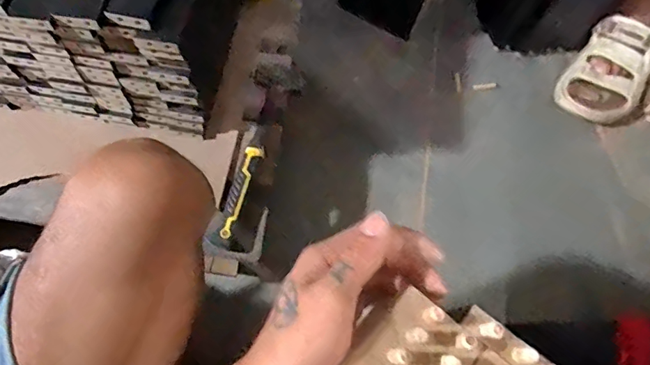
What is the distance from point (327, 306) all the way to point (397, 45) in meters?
0.72

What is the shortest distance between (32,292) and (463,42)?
0.87 meters

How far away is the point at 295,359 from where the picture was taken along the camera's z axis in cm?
25.8

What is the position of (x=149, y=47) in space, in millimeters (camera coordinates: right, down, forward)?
(-193, -149, 496)

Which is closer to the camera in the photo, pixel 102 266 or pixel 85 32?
pixel 102 266

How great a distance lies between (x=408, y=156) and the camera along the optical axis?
81.0cm

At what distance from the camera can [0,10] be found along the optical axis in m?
0.48

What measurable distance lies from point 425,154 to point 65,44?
57.6 centimetres

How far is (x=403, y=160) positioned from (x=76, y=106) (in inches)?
20.29

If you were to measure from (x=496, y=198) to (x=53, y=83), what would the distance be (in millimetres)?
709

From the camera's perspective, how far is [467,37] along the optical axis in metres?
0.95

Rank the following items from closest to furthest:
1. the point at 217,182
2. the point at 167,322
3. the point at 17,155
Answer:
the point at 167,322
the point at 217,182
the point at 17,155

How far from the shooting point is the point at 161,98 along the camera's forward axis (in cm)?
60.3

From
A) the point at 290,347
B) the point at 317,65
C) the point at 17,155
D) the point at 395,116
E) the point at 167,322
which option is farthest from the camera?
the point at 317,65

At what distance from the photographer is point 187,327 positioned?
0.32 m

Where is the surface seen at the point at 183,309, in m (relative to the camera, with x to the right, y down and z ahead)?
(-0.097, 0.087, 0.309)

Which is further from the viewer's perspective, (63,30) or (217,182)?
(217,182)

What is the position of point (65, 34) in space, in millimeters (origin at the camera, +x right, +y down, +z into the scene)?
(-297, -171, 500)

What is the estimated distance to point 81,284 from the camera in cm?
26.9

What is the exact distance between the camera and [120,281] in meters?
0.27

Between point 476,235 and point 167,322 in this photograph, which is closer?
point 167,322

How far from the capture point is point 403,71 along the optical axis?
0.90m

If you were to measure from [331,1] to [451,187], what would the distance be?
1.393 feet
